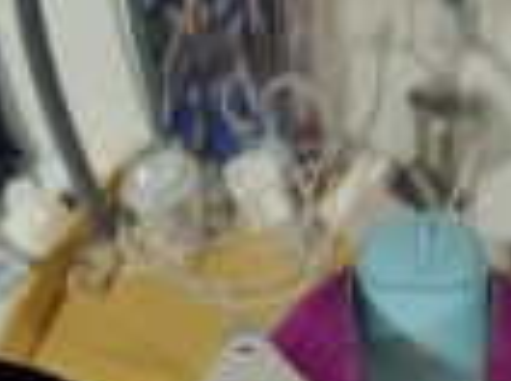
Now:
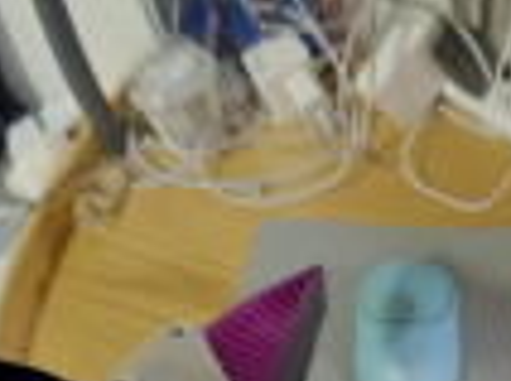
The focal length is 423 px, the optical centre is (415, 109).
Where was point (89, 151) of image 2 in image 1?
[82, 229]
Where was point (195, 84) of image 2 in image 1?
[179, 188]
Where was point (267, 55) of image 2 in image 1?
[246, 168]
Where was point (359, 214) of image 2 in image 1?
hidden
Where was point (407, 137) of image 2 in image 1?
hidden
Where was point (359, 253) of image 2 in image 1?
hidden
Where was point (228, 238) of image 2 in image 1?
[202, 331]
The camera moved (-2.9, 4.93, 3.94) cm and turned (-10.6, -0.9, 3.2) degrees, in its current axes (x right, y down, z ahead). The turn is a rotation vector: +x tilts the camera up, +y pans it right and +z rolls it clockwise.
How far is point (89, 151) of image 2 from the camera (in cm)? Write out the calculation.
Same point in image 1: (82, 229)
Lens distortion: too large to triangulate
Depth by eye ≈ 34.2 cm
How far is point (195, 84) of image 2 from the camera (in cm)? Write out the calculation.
Same point in image 1: (179, 188)
Lens distortion: too large to triangulate
Depth by eye ≈ 34.5 cm
